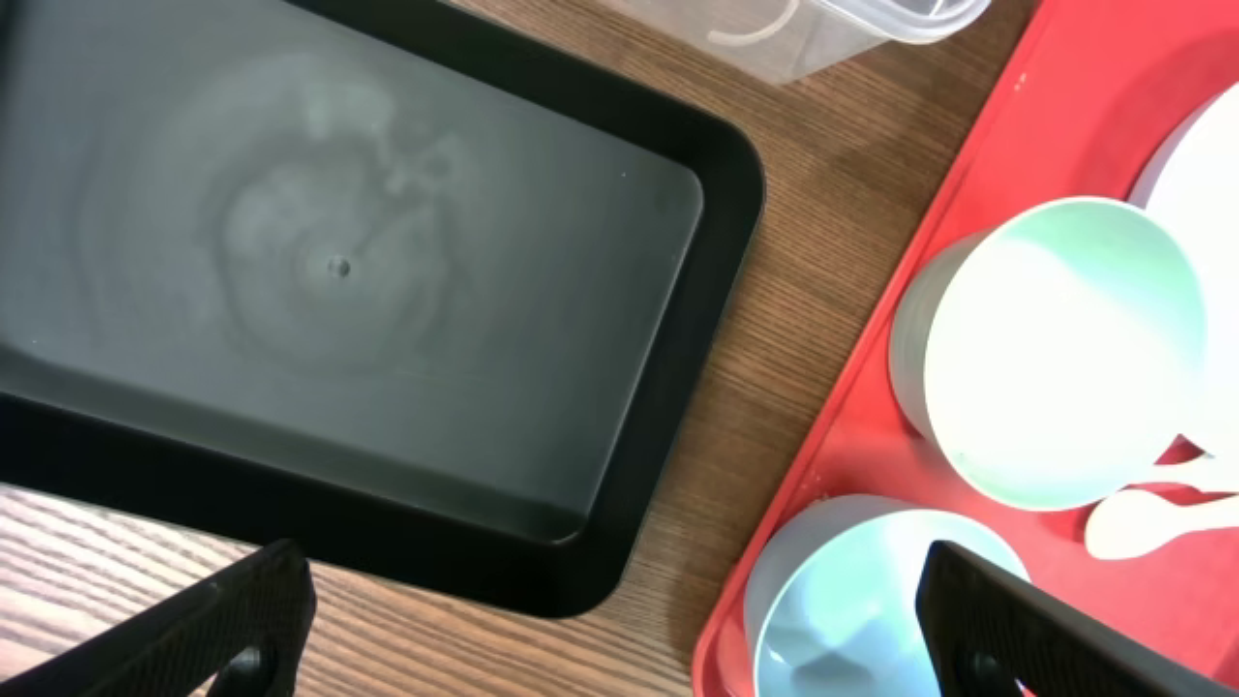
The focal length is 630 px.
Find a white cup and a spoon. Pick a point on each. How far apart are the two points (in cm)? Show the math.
White cup: pixel (1048, 330), depth ≈ 27.7 cm
Spoon: pixel (1137, 521), depth ≈ 29.7 cm
Difference across the image ≈ 10.8 cm
Depth difference = 29.7 − 27.7 = 2.0 cm
Straight-line distance = √(difference across the image² + depth difference²) = √(10.8² + 2.0²) = 11.0 cm
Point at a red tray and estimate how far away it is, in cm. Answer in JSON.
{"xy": [1119, 60], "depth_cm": 26.8}
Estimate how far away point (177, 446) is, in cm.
23.6
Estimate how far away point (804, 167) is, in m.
0.26
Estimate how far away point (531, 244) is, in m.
0.24
